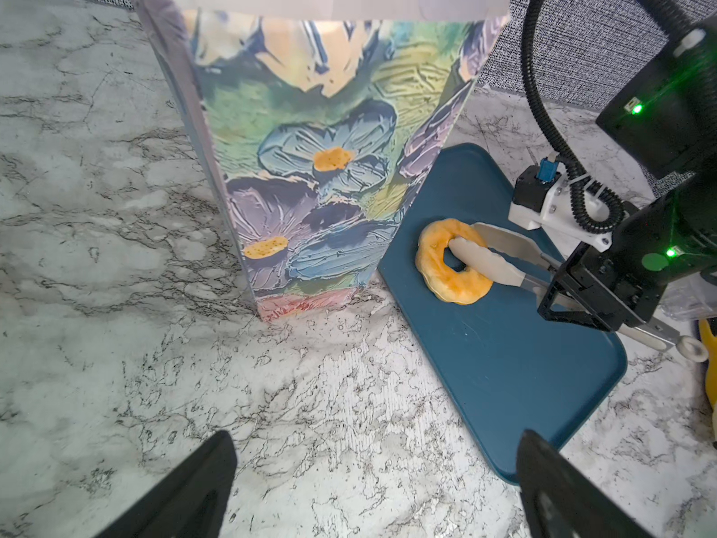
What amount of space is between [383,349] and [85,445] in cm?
26.3

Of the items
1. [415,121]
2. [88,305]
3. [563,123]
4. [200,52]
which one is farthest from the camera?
[563,123]

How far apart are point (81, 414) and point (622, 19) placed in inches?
36.24

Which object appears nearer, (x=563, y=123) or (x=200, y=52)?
(x=200, y=52)

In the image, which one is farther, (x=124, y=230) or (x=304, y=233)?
(x=124, y=230)

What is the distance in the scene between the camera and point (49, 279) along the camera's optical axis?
0.936 ft

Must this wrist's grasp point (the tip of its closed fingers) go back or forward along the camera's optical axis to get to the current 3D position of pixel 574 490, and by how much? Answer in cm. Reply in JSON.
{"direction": "back", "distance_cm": 2.9}

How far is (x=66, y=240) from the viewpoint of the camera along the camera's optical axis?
0.301 meters

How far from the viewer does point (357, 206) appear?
179 mm

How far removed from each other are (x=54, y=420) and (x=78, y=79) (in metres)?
0.348

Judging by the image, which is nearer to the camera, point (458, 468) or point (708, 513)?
point (458, 468)

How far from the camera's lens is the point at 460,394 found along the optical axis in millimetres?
326

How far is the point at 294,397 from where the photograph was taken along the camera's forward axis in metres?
0.292

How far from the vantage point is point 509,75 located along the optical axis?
58.8 cm

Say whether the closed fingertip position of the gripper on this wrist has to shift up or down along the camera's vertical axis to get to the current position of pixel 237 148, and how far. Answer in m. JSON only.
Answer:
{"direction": "up", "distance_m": 0.094}

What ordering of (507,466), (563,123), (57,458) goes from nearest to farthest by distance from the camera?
(57,458) < (507,466) < (563,123)

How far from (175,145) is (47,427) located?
0.279 meters

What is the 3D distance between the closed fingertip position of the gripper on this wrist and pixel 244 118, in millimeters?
108

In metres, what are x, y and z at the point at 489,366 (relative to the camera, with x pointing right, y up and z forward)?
(0.156, -0.108, 0.344)

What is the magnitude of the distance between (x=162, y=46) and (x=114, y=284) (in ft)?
0.899

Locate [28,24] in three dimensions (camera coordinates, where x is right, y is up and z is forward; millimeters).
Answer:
(-386, 268, 381)

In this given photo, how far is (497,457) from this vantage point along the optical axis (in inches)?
12.14

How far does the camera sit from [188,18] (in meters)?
0.076

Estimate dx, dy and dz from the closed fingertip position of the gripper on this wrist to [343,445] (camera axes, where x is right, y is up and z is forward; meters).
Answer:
(-0.018, -0.106, 0.192)

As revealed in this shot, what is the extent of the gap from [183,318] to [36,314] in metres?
0.112

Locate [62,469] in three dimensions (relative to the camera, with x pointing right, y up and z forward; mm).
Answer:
(-225, -143, 238)

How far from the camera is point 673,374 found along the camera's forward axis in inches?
16.24
